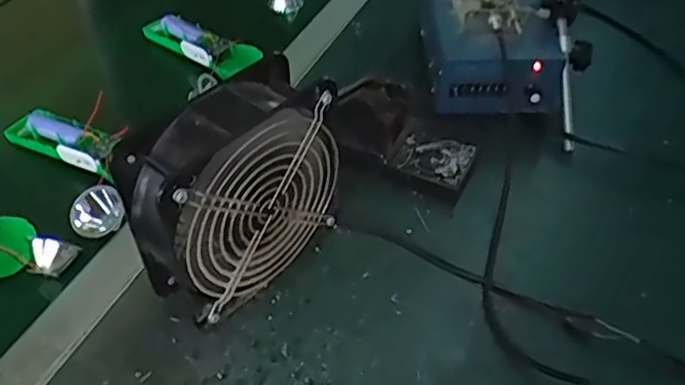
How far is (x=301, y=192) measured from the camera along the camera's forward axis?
42.7 centimetres

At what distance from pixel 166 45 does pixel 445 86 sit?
10.67 inches

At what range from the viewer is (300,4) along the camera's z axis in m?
0.633

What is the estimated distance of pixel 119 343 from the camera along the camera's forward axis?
0.430 meters

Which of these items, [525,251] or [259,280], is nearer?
[259,280]

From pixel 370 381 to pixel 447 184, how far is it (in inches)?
6.79

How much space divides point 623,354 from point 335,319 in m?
0.199

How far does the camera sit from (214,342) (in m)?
0.434

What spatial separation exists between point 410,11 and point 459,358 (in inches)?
11.35

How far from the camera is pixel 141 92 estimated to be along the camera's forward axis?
0.915m

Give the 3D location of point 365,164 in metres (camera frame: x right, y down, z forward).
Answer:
(0.018, -0.022, 0.512)

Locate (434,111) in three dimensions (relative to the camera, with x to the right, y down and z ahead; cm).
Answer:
(8.0, -7.0, 55.4)

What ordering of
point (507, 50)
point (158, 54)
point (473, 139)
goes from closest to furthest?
1. point (507, 50)
2. point (473, 139)
3. point (158, 54)

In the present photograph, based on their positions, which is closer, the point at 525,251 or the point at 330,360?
the point at 330,360

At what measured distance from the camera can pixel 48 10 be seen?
778mm

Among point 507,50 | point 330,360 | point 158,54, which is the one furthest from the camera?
point 158,54

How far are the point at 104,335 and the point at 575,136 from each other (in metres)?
0.381

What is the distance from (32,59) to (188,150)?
56.5 centimetres

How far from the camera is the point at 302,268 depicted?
47.2cm

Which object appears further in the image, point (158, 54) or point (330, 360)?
point (158, 54)

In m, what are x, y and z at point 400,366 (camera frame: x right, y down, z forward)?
(0.039, 0.116, 0.425)

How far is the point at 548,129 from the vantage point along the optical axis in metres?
0.509

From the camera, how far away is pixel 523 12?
441 mm
